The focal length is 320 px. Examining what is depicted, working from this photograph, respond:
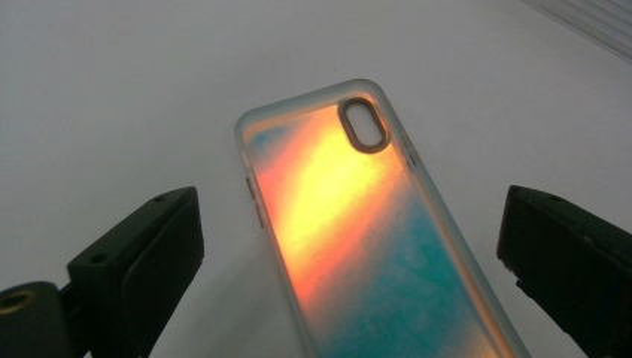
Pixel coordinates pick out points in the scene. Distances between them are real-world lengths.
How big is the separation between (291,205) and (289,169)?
0.02 m

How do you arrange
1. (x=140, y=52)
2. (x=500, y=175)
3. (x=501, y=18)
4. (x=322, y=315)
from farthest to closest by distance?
(x=501, y=18)
(x=140, y=52)
(x=500, y=175)
(x=322, y=315)

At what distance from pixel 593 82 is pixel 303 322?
0.650 ft

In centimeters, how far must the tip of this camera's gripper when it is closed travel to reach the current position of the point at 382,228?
3.6

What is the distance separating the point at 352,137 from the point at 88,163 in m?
0.12

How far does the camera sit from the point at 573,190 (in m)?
0.15

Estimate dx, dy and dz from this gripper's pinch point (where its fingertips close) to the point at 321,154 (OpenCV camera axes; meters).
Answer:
(-0.007, -0.019, 0.040)

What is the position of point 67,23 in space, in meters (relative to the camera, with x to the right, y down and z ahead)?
(-0.139, -0.088, 0.180)

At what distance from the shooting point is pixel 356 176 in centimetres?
14.9

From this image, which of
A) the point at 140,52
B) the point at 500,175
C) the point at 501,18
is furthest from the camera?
the point at 501,18

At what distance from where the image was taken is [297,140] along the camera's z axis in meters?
0.16

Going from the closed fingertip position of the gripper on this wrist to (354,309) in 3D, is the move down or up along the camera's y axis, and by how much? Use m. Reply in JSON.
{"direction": "down", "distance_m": 0.044}

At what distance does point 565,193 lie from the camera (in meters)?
0.15

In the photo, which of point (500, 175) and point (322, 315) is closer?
point (322, 315)

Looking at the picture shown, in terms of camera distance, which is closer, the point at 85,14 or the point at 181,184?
the point at 181,184

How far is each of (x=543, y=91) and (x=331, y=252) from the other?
0.475 feet

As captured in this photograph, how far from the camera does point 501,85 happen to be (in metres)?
0.17

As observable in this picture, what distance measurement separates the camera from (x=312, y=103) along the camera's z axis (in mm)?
165

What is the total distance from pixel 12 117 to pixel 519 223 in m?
0.21

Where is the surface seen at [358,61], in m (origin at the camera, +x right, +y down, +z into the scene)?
(0.023, -0.064, 0.177)

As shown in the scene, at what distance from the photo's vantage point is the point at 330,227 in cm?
14.0

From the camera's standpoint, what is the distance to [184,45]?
0.581ft

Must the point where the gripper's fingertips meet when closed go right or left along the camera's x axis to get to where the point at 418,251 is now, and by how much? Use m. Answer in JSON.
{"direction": "right", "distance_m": 0.033}

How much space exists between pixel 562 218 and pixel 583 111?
0.14 meters

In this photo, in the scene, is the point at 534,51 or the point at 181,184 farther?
the point at 534,51

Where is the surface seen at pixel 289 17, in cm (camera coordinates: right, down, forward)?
(-1.6, -9.5, 18.9)

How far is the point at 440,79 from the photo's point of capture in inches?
6.88
